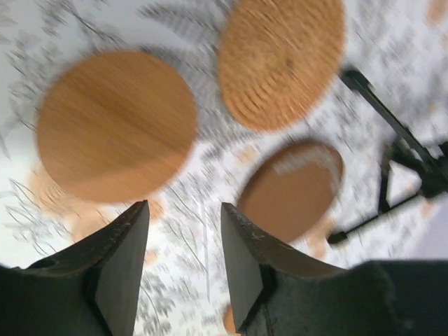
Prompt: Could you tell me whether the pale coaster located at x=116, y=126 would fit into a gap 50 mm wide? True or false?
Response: false

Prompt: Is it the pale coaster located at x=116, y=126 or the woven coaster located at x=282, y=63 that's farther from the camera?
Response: That's the woven coaster.

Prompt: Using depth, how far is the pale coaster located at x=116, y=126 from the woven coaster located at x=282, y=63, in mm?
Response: They're about 110 mm apart.

